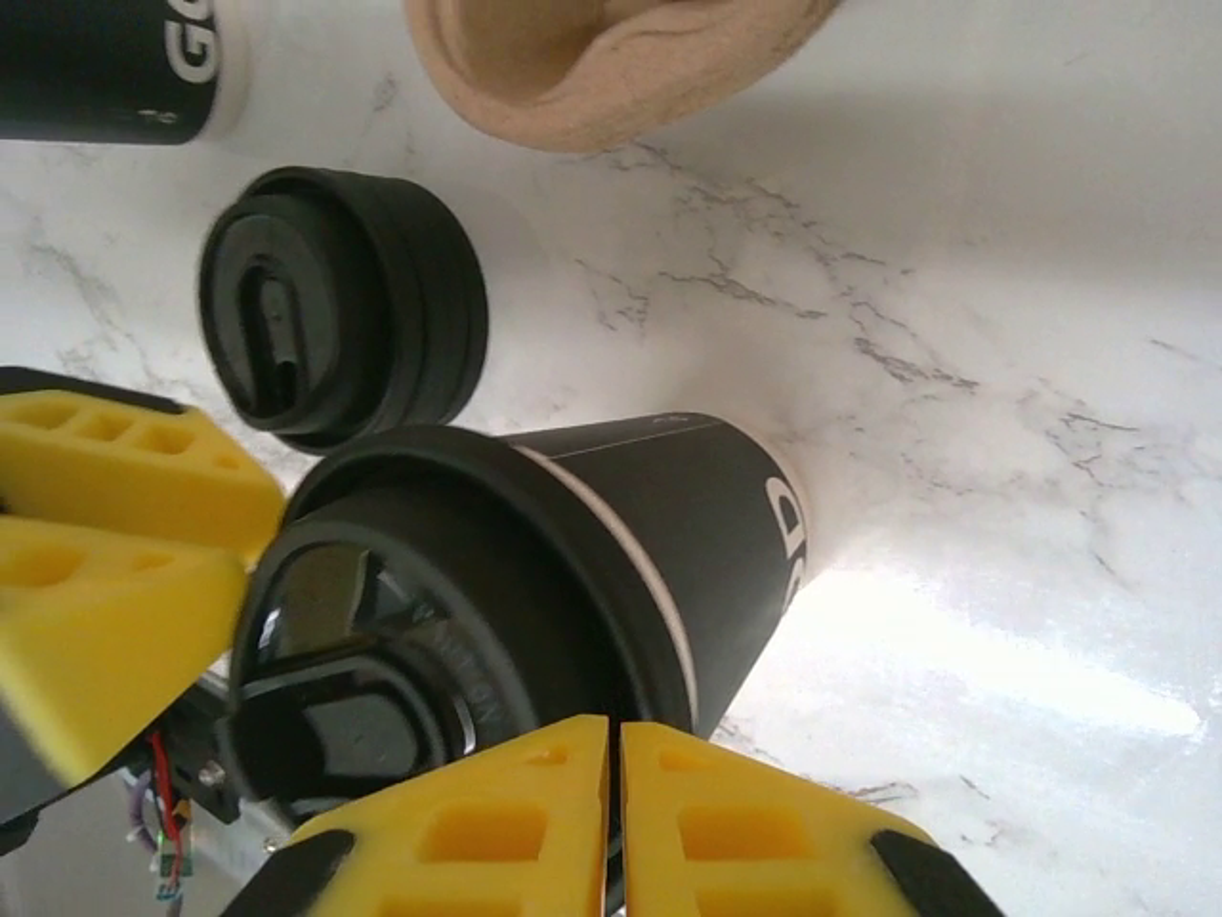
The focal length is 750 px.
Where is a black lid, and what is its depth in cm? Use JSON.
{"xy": [340, 285], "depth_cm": 20.6}
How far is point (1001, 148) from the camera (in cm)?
15.9
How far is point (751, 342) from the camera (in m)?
0.199
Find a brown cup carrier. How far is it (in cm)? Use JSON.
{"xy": [548, 75], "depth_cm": 16.8}
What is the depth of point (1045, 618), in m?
0.175
